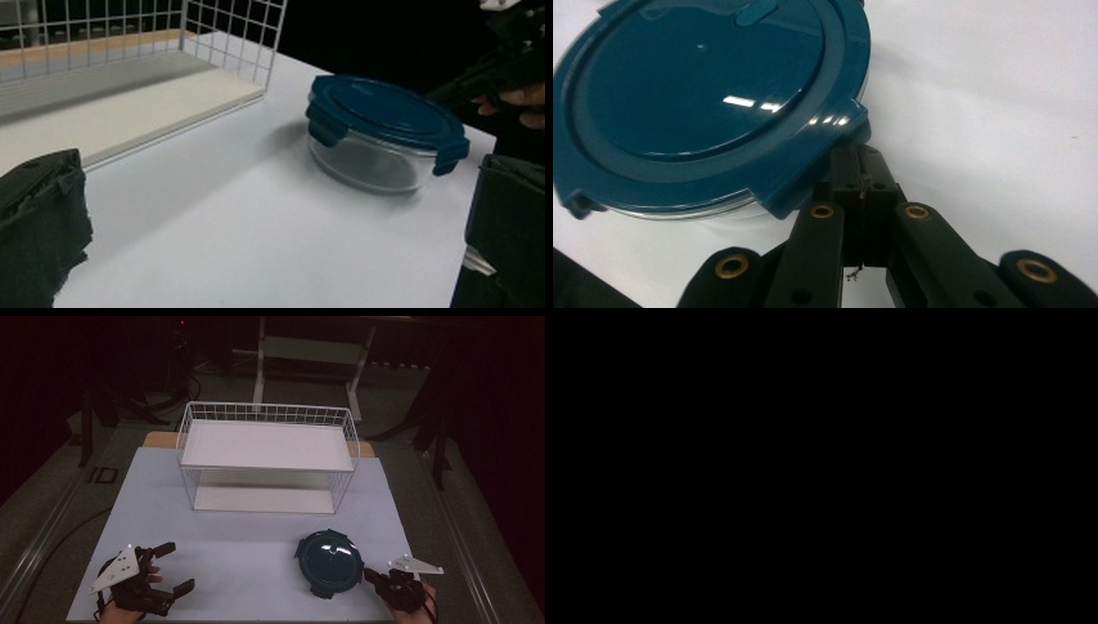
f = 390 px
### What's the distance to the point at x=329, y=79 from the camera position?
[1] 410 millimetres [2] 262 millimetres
1

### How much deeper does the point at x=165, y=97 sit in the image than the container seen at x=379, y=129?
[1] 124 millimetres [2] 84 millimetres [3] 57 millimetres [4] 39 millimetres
2

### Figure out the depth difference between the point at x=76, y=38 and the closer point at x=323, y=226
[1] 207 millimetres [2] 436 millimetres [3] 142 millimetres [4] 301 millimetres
1

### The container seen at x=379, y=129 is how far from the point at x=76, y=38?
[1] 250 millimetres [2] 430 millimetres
2

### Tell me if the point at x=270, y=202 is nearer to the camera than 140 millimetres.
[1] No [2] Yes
1

